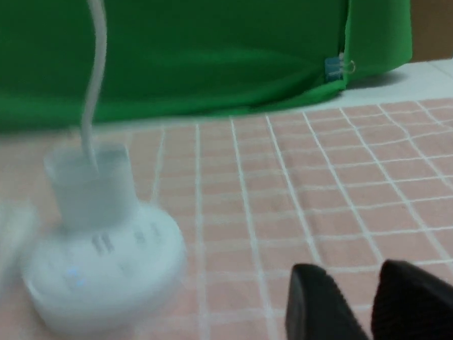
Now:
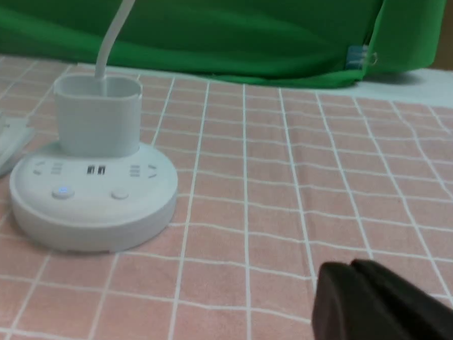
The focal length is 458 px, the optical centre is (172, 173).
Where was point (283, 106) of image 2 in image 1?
[273, 132]
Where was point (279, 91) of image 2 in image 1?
[267, 118]
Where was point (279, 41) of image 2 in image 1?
[255, 70]
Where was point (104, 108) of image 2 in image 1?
[97, 183]
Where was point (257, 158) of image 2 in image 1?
[256, 191]
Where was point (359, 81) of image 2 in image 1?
[343, 91]
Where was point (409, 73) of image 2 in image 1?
[391, 72]
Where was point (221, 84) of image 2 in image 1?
[209, 123]
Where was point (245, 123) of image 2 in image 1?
[239, 157]
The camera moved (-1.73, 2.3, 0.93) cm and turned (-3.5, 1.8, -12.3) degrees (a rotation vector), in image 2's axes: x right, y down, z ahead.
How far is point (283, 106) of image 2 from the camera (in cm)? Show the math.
Match in image 1: (273, 132)
Lens distortion: small
Corrected for the turn = (273, 132) rotated by (3.5, -1.8, 12.3) degrees = (268, 125)
Parallax in y = 125 - 106 = 19 px
Pixels from centre = 125 - 173 = -48 px
Depth = (focal length × move down - pixels from centre × move ahead) / parallax = (458 × 2.3 - (-48) × 0.93) / 19 = (1053.4 - (-44.64)) / 19 = 1098.04 / 19 = 57.8 cm
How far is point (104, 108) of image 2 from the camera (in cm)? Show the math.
Match in image 1: (97, 183)
Lens distortion: small
Corrected for the turn = (97, 183) rotated by (3.5, -1.8, 12.3) degrees = (85, 137)
Parallax in y = 137 - 108 = 29 px
Pixels from centre = 137 - 173 = -36 px
Depth = (focal length × move down - pixels from centre × move ahead) / parallax = (458 × 2.3 - (-36) × 0.93) / 29 = (1053.4 - (-33.48)) / 29 = 1086.88 / 29 = 37.5 cm
